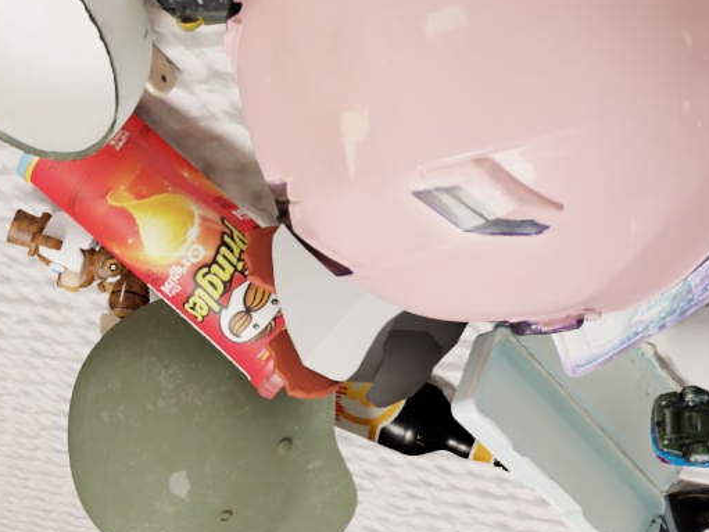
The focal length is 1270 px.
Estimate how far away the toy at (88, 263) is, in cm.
97.2
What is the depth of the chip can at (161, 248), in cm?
82.5
